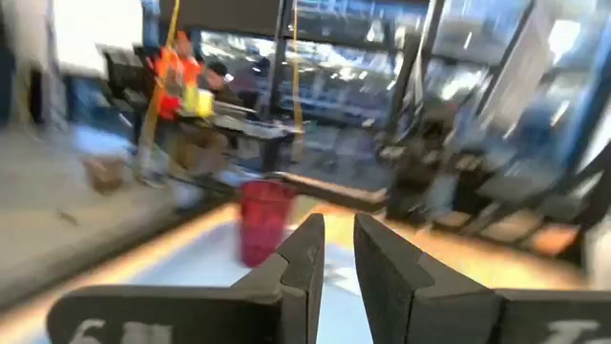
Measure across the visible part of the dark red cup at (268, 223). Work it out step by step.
Physical size ≈ 6.4 cm
Edges: (241, 223), (285, 224)
Size in the image = √((285 − 241)² + (224 − 223)²) = 44 px
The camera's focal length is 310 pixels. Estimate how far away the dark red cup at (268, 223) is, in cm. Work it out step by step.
Depth = focal length × physical size ÷ size in the image = 310 × 6.4 ÷ 44 = 45.1 cm
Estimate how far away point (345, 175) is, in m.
3.570
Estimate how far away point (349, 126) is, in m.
3.491
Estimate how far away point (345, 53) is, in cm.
338.6
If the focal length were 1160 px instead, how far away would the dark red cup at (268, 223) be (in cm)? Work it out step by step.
Depth = focal length × physical size ÷ size in the image = 1160 × 6.4 ÷ 44 = 168.7 cm
